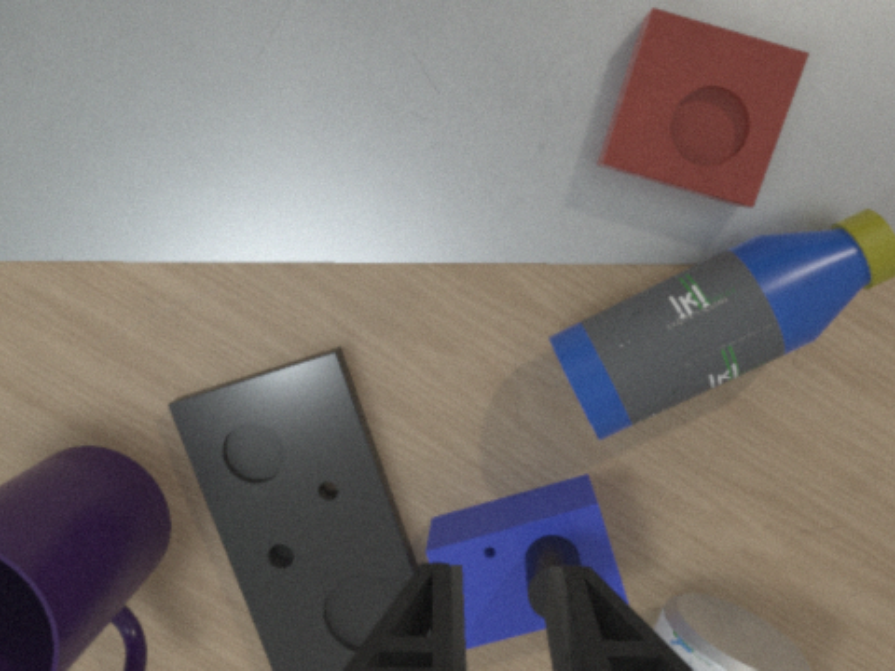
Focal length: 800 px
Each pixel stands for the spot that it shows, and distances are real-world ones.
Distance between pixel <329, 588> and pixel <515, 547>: 97 mm
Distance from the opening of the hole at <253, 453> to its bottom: 6 mm
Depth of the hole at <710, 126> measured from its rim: 6 mm
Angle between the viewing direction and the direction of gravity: 11°
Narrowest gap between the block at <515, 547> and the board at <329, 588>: 14 mm
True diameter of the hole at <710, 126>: 32 mm
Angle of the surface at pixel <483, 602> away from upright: 90°
